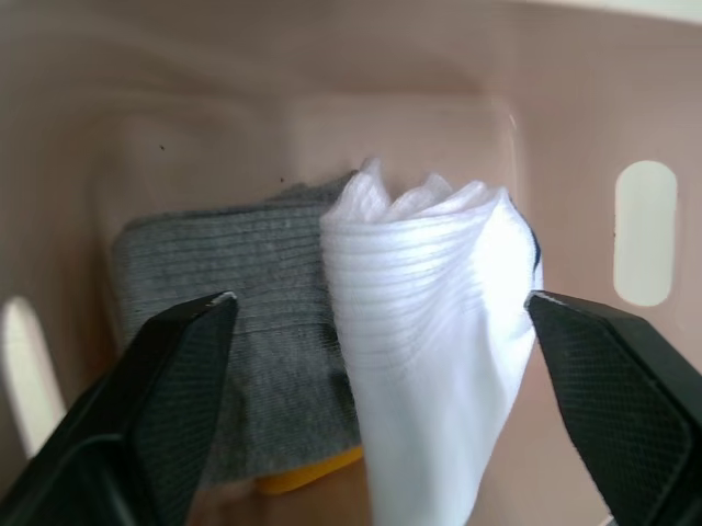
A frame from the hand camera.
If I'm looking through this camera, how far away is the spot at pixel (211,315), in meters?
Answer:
Approximately 0.082 meters.
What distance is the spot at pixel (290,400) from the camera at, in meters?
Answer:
Approximately 0.131 meters.
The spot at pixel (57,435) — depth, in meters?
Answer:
Approximately 0.057 meters.
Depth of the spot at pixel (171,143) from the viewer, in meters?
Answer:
Approximately 0.146 meters.
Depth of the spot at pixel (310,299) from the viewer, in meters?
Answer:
Approximately 0.131 meters.
